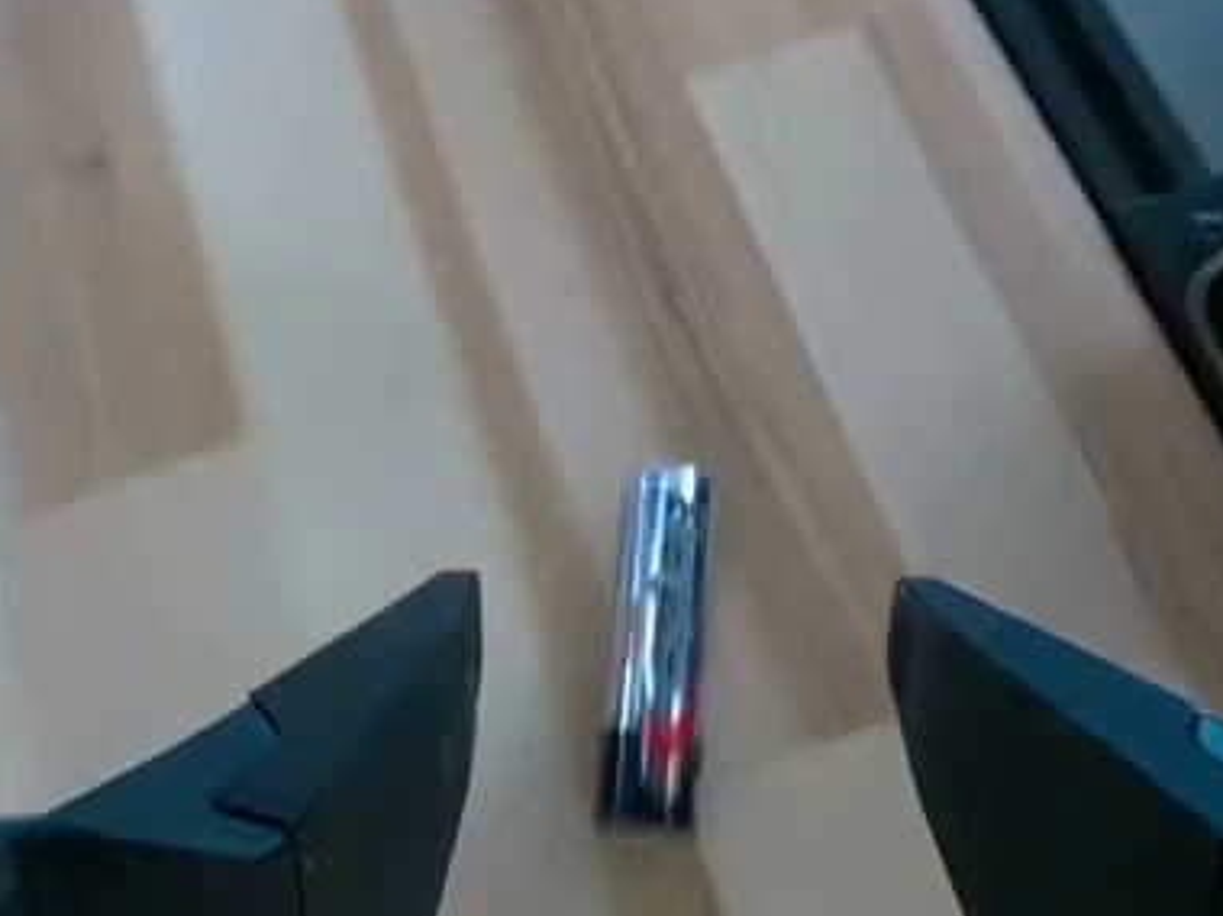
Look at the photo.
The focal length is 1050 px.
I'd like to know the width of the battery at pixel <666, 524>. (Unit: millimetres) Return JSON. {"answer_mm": 12}
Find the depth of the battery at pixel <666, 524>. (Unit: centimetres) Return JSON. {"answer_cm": 14.6}
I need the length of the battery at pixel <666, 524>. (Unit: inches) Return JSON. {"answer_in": 1.9}
